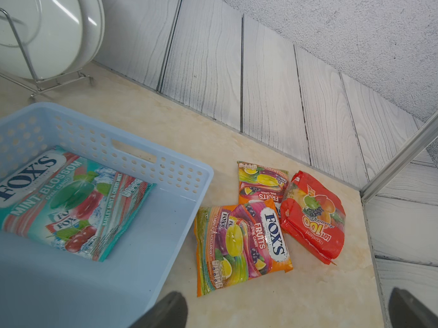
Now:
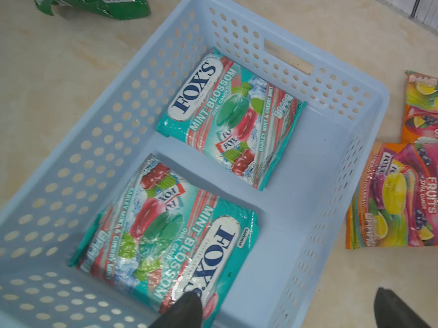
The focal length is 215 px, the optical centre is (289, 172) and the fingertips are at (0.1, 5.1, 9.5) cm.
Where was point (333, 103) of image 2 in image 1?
[178, 182]
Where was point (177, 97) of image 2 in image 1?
out of view
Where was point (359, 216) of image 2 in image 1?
[207, 264]
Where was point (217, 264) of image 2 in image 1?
out of view
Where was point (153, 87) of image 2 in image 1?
out of view
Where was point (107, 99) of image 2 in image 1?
out of view
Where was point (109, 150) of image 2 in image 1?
out of view
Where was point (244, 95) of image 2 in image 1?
[89, 181]
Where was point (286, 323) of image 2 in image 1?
out of view
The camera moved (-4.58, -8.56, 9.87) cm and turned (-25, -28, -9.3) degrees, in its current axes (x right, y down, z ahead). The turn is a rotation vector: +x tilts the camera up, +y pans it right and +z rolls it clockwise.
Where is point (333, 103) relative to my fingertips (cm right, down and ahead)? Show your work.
Match in image 1: (178, 182)
Lens distortion: small
With the camera's turn undone = (178, 182) rotated by (25, 28, 9.3) degrees = (296, 77)
Disparity in x = 296 - 333 = -37 px
Pixels from centre = 296 - 289 = 7 px
Depth = (focal length * move right - pixels from centre * move ahead) / disparity = (215 * (-4.58) - 7 * 9.87) / (-37) = (-984.7 - 69.09) / (-37) = -1053.79 / (-37) = 28.5 cm
Right of the camera ≈ 5.8 cm
Down from the camera ≈ -8.4 cm
From the fingertips = (right, down, depth) - fingertips = (5.8, -8.4, 28.5) - (0.1, 5.1, 9.5) = (5.7, -13.5, 19.0) cm
Between the fingers? no
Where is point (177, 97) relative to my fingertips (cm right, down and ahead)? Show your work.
Match in image 1: out of view, so can't triangulate
Depth by eye ≈ 26.9 cm
Right of the camera ≈ -14.0 cm
Down from the camera ≈ -8.7 cm
From the fingertips = (right, down, depth) - fingertips = (-14.0, -8.7, 26.9) - (0.1, 5.1, 9.5) = (-14.1, -13.8, 17.4) cm
Between the fingers? no
